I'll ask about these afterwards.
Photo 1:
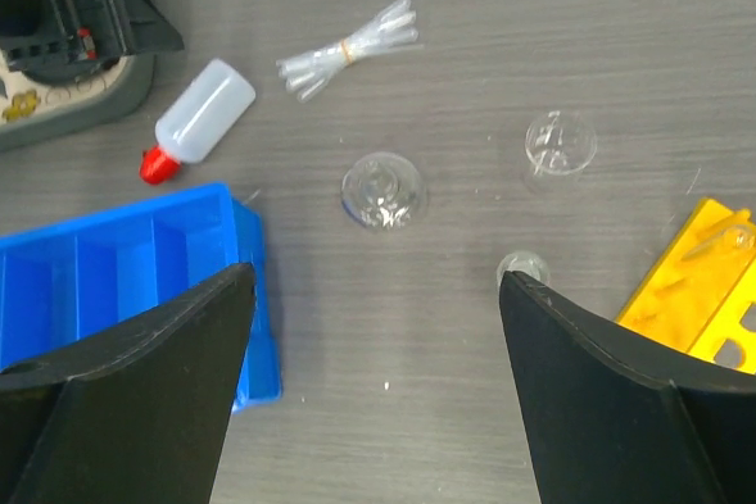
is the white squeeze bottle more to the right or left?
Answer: Left
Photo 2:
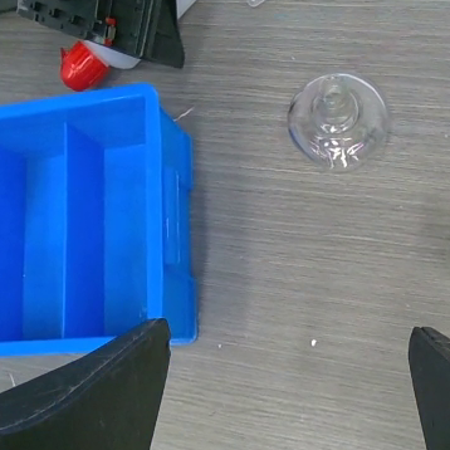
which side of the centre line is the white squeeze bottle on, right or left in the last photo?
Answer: Left
